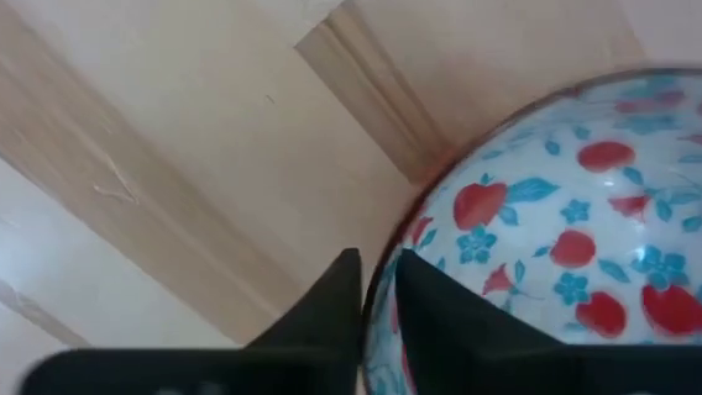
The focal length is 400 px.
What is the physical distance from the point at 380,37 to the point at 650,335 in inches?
4.89

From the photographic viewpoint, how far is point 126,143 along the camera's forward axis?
0.119 metres

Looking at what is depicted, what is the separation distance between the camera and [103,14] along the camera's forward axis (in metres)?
0.106

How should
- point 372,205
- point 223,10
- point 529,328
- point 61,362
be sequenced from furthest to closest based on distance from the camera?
1. point 372,205
2. point 223,10
3. point 529,328
4. point 61,362

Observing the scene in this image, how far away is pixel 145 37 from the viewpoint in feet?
0.359

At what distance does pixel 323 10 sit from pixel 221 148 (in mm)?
51

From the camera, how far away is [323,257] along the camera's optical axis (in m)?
0.140

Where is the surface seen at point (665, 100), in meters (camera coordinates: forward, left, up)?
(0.106, -0.082, 0.025)

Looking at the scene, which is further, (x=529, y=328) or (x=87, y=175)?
(x=87, y=175)

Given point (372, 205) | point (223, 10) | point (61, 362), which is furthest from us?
point (372, 205)

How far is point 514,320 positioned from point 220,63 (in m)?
0.099

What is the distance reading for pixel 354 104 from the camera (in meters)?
0.123

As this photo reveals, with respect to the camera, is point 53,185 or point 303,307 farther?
point 53,185

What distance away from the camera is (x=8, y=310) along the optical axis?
133 millimetres

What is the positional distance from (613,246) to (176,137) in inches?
5.51

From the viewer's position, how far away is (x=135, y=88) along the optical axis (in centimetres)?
11.4

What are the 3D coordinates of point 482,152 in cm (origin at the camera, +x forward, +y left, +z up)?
(12.0, -3.9, 1.3)

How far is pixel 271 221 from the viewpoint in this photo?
133mm

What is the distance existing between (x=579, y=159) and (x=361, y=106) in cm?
6.6

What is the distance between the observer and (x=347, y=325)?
6.9 cm

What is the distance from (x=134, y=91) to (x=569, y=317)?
151 millimetres

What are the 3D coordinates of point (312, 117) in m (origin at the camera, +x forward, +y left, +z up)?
(0.123, 0.012, 0.024)

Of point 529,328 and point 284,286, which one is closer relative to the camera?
point 529,328
